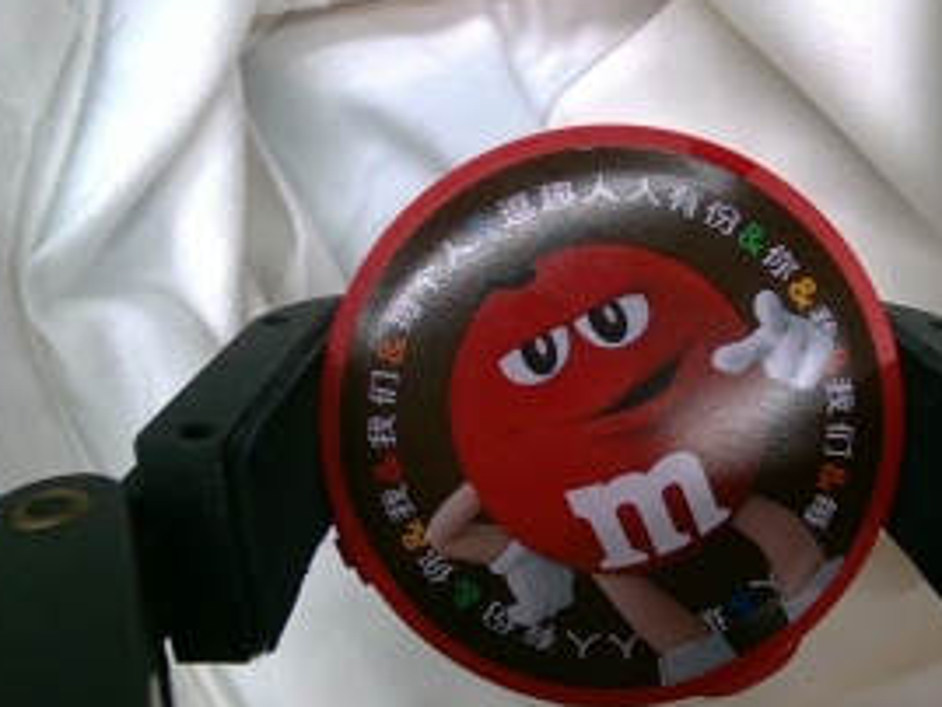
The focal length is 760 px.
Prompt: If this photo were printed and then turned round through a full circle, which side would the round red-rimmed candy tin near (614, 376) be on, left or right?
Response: right

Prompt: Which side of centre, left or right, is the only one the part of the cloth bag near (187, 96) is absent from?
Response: right

